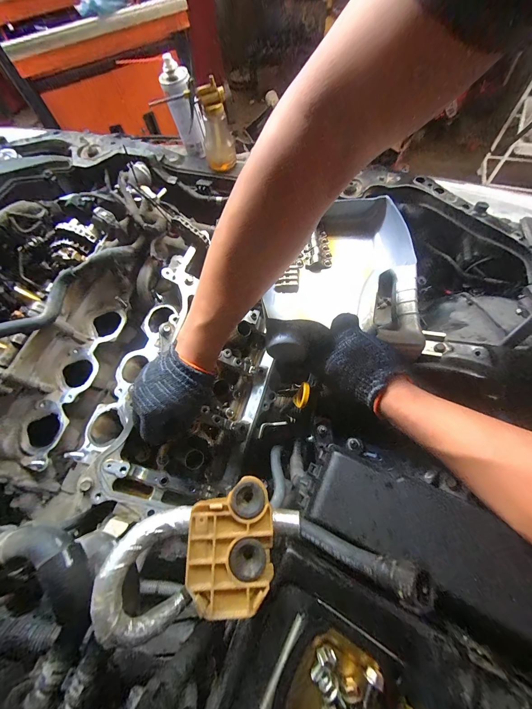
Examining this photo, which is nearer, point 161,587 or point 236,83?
point 161,587

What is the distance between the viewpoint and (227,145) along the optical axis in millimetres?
591

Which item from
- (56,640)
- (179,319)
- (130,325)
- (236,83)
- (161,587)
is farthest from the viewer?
(236,83)

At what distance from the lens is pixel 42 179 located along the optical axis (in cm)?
62.9

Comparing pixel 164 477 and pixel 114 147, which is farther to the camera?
pixel 114 147

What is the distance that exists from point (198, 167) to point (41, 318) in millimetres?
520

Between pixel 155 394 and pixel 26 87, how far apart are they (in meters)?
1.533

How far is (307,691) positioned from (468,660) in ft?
0.340

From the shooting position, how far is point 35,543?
0.683 ft

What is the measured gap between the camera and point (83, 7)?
0.825 m

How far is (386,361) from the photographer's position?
0.904ft

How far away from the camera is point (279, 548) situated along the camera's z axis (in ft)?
0.687

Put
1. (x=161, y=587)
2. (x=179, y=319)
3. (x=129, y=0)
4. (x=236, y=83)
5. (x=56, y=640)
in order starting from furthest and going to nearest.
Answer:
(x=236, y=83) → (x=129, y=0) → (x=179, y=319) → (x=161, y=587) → (x=56, y=640)

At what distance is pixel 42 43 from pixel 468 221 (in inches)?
51.42

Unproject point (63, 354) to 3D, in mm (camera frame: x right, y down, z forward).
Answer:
(-373, 0, 494)

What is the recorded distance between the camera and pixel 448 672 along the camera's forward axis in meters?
0.169

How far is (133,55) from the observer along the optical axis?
1.034 meters

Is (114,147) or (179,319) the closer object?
(179,319)

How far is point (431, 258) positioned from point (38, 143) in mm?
1083

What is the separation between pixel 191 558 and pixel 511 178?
2.224 metres

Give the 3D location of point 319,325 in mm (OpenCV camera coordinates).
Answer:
(62, -34, 312)

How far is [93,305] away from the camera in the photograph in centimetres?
52.3

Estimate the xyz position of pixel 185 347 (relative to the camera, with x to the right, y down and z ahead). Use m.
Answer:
(-0.098, -0.008, 0.328)
